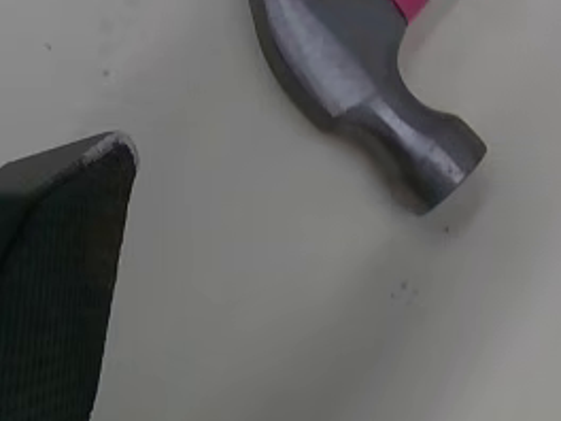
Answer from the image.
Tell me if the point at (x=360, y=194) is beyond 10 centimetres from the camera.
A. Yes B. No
A. Yes

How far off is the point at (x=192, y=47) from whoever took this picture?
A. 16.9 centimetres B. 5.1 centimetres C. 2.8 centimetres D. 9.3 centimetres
A. 16.9 centimetres

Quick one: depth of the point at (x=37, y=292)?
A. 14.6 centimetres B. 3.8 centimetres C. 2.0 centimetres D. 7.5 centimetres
D. 7.5 centimetres

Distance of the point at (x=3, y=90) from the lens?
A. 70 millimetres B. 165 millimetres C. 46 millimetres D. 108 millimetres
B. 165 millimetres

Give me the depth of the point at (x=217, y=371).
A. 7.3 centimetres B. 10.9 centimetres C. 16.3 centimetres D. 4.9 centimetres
C. 16.3 centimetres

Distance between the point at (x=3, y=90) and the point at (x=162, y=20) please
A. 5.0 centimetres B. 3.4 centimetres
B. 3.4 centimetres

